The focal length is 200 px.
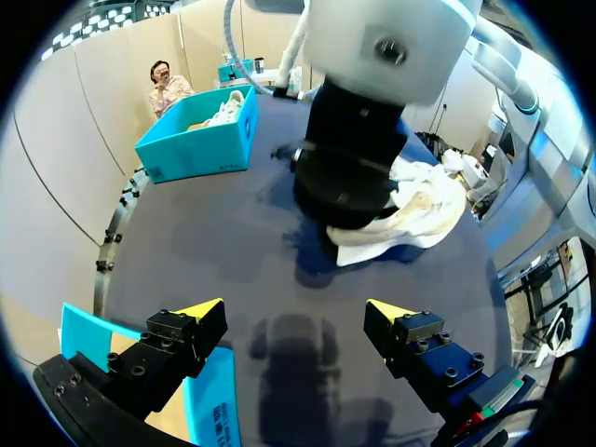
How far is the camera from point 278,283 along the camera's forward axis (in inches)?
12.61

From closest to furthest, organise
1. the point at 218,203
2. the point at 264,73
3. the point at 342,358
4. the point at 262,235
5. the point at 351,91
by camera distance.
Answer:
the point at 351,91 → the point at 342,358 → the point at 262,235 → the point at 218,203 → the point at 264,73

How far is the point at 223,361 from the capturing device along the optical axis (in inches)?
9.29

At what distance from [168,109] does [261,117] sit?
4.540ft

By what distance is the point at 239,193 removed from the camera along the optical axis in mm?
436

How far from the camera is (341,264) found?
0.923ft

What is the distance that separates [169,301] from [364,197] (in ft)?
1.19

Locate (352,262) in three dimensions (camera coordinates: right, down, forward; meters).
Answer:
(0.083, 0.050, 0.279)

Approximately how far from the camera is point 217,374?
22.2 cm

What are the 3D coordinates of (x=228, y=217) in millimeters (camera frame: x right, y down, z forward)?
(-142, -23, 397)

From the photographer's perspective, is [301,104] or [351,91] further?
[301,104]

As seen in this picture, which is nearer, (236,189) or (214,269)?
(214,269)

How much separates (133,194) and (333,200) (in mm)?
2255

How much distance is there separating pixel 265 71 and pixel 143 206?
5.936 feet

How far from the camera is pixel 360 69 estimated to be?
6.8 centimetres

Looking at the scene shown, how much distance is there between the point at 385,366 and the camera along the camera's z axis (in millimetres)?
235

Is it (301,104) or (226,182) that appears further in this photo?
(301,104)

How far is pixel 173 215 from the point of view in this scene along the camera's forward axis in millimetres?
401

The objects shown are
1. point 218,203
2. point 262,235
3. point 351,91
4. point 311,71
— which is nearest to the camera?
point 351,91

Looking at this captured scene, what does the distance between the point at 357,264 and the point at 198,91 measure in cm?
301.4

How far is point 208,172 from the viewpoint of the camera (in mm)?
470

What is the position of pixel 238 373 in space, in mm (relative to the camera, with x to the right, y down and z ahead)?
(-88, 223, 232)

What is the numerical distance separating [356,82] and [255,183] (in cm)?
39.7
